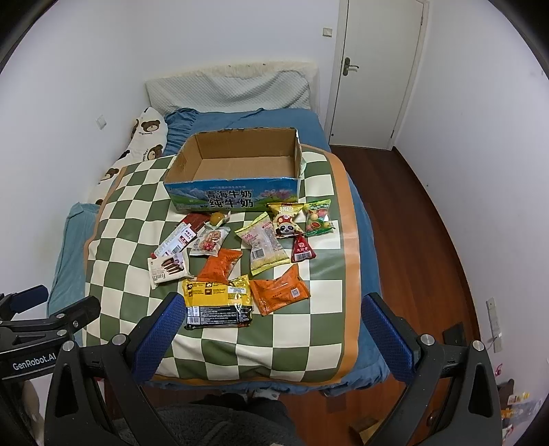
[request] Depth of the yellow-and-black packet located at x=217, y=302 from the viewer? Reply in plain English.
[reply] The distance from the camera to the yellow-and-black packet located at x=217, y=302 is 43.1 cm.
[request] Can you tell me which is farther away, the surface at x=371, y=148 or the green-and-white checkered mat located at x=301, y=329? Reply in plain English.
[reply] In this photo, of the surface at x=371, y=148 and the green-and-white checkered mat located at x=301, y=329, the more distant one is the surface at x=371, y=148.
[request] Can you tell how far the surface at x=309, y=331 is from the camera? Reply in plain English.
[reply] The surface at x=309, y=331 has a depth from the camera of 42.2 cm.
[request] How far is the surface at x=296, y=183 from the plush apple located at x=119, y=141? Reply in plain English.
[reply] This photo doesn't show any plush apple.
